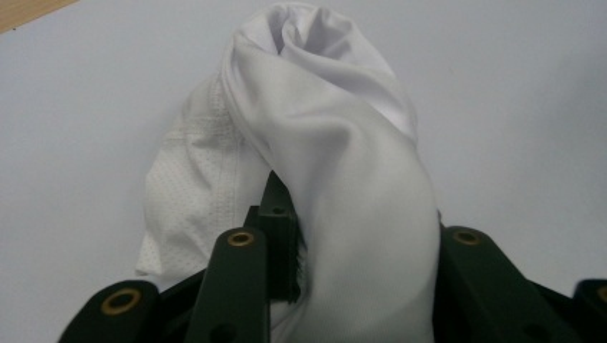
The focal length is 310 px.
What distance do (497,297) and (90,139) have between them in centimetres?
19.3

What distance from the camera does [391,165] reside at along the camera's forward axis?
7.3cm

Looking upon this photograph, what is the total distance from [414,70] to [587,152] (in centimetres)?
10.8

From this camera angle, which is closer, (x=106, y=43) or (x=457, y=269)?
(x=457, y=269)

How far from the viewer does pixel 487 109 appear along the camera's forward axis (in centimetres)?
18.7

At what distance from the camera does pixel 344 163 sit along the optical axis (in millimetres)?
74

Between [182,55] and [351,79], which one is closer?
[351,79]

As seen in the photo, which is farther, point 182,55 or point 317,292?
point 182,55

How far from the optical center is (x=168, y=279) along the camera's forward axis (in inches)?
4.48

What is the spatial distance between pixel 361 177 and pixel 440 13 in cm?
21.5

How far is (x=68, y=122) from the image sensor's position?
0.173 metres

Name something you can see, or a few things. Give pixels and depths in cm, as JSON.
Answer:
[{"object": "cloth", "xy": [322, 129], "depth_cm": 7.7}]

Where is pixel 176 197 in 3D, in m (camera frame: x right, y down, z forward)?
(-0.046, 0.009, 0.112)

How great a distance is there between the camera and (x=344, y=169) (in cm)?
7.3

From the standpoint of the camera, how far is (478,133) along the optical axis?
179 mm

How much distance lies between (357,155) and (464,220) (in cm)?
10.8

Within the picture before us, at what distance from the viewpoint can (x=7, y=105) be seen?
17.7 cm

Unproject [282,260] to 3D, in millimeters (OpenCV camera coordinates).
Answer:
(-5, 23, 81)
